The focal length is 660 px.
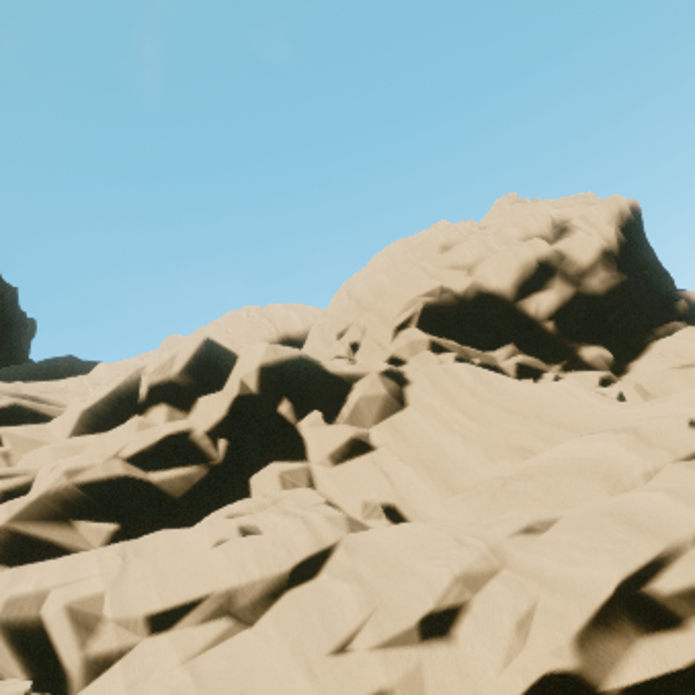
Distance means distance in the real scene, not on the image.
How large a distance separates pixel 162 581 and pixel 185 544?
145 centimetres

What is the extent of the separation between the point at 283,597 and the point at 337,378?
25.7 ft

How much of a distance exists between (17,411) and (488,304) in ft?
48.3

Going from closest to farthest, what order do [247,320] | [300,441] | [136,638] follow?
1. [136,638]
2. [300,441]
3. [247,320]

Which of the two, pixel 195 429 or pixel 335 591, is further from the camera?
pixel 195 429

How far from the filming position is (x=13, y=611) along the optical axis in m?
10.1

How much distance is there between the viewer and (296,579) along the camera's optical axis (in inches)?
393

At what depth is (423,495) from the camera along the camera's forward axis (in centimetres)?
1365

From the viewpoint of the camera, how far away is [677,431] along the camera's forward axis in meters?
10.6

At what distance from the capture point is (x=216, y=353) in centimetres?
1735

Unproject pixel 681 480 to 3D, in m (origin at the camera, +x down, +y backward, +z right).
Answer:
(2.05, -9.63, 5.05)

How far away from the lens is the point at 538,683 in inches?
278

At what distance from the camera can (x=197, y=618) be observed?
9685 millimetres

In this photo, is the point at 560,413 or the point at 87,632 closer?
the point at 87,632

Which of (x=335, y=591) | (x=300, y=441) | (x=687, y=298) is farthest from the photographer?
(x=687, y=298)

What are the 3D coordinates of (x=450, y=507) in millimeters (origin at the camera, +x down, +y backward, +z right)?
(3327, -13050, 2113)

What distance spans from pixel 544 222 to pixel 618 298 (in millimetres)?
4183

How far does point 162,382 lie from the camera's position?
668 inches

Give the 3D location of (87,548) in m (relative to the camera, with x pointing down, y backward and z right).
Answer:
(4.37, -13.64, -5.61)

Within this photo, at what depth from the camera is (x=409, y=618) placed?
26.1 feet

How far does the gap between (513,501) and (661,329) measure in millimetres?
14008

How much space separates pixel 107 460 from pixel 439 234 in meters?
15.5
